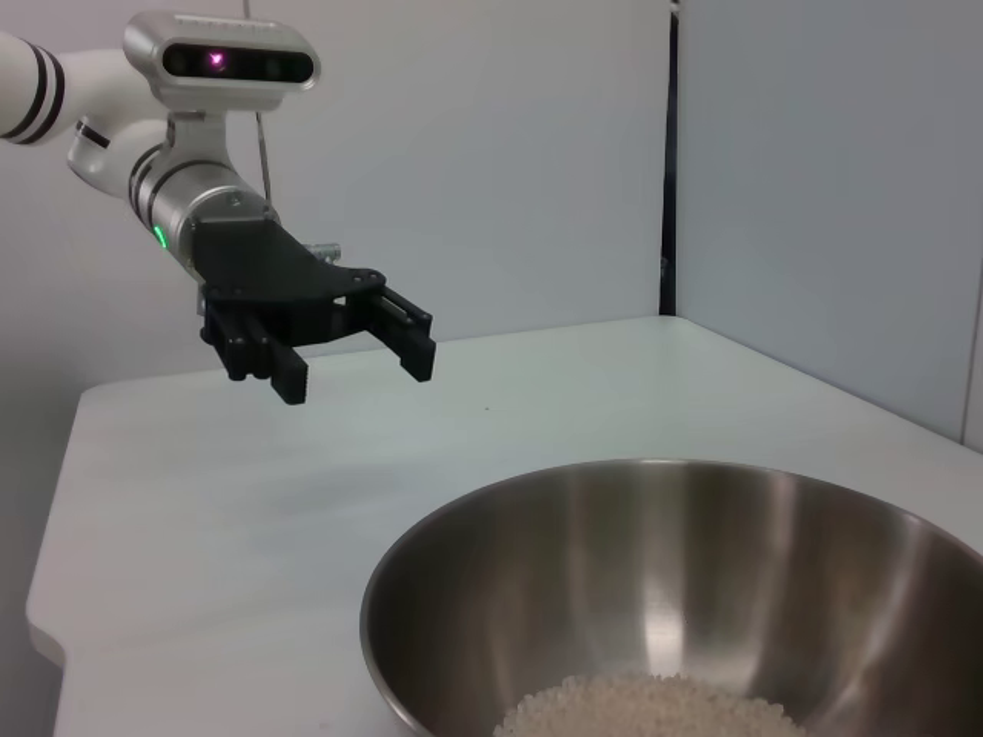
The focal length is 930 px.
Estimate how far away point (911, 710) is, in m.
0.341
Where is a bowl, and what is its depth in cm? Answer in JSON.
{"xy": [787, 590], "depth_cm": 39.6}
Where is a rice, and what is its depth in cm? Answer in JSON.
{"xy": [633, 705], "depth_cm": 38.4}
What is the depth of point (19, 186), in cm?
78.2
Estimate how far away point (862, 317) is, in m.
0.743
